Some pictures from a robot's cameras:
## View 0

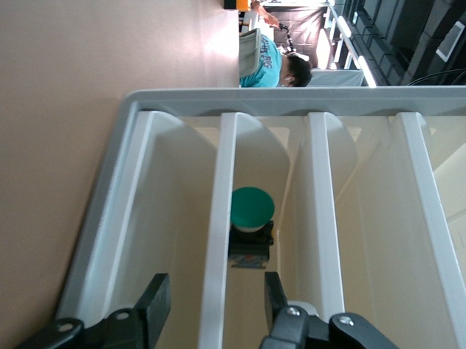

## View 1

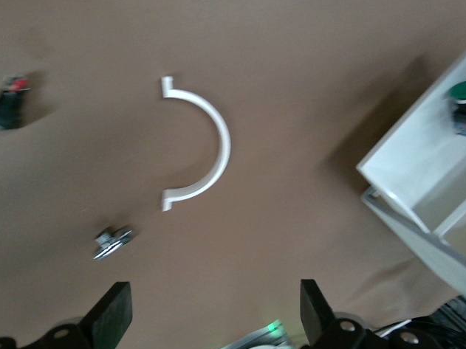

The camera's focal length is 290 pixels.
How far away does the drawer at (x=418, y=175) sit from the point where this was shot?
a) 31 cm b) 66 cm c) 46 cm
c
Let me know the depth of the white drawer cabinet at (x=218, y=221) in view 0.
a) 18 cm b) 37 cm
a
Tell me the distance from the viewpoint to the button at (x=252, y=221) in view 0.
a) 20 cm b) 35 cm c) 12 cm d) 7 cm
a
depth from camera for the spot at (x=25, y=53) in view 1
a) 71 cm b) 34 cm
b
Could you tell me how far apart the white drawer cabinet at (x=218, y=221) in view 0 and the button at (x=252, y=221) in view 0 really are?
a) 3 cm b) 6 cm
a
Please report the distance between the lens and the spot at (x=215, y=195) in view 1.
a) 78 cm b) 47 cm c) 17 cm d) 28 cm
b
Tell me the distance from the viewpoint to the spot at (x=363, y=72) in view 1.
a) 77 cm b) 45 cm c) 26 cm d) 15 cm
b
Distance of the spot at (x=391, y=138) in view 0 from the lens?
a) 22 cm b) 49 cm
a
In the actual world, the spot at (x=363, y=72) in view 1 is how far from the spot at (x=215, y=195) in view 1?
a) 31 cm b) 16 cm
a
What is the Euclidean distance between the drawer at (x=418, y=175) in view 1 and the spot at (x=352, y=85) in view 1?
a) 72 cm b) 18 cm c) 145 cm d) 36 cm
b
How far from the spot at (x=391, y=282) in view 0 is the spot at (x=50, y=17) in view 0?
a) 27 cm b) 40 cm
a
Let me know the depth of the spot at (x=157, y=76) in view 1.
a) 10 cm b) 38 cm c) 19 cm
b
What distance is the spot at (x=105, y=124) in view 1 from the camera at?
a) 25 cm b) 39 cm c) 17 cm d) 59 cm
b
